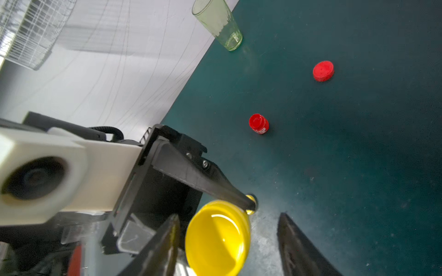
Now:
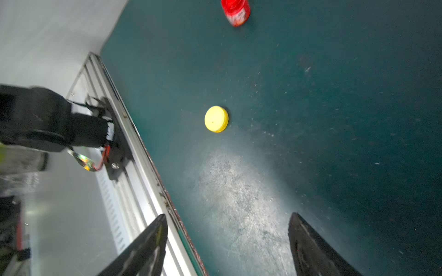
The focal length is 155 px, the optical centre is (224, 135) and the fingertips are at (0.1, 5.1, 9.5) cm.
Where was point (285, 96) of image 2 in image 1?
[297, 196]
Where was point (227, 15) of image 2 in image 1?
[252, 130]
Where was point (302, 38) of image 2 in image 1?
[307, 154]
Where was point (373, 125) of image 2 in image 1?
[362, 233]
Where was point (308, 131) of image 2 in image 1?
[316, 228]
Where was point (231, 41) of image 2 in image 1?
[256, 144]
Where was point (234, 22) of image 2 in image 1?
[258, 132]
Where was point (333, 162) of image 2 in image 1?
[336, 257]
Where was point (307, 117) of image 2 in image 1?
[314, 216]
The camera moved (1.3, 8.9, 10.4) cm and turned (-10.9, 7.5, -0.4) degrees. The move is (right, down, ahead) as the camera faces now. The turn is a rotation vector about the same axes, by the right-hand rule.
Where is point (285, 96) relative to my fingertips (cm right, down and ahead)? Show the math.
Same point in image 1: (297, 196)
Lens distortion: small, but non-square pixels can throw off triangulation
Depth by eye ≈ 18.9 cm
Right of the camera ≈ 7.4 cm
Down from the camera ≈ -4.4 cm
Offset = (right, down, depth) - fingertips = (7.4, -4.4, 18.9) - (0.1, 5.1, 9.5) = (7.3, -9.5, 9.4) cm
Between the fingers? no
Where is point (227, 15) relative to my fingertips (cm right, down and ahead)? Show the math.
Same point in image 1: (252, 130)
Lens distortion: small, but non-square pixels can throw off triangulation
Depth by eye ≈ 22.8 cm
Right of the camera ≈ 0.3 cm
Down from the camera ≈ -16.3 cm
Offset = (right, down, depth) - fingertips = (0.3, -16.3, 22.8) - (0.1, 5.1, 9.5) = (0.2, -21.4, 13.3) cm
Between the fingers? no
